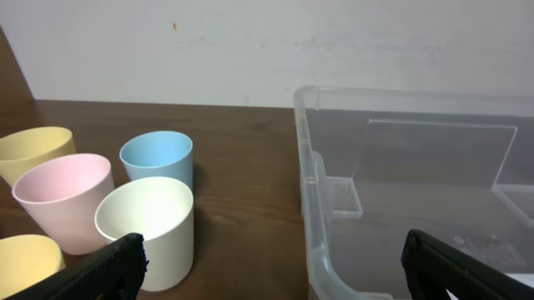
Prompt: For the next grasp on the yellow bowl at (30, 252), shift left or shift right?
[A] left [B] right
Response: A

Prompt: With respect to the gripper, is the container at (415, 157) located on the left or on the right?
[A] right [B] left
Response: A

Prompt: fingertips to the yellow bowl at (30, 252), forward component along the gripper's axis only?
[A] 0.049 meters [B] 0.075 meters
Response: B

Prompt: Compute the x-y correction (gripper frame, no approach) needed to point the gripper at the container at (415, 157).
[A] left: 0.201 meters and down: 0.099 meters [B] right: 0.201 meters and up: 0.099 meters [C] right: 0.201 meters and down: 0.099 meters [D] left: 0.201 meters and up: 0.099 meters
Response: C

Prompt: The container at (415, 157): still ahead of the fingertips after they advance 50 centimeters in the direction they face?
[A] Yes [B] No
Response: B

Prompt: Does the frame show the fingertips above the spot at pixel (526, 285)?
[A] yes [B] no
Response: A

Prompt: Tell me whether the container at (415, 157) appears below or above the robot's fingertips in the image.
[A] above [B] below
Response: A

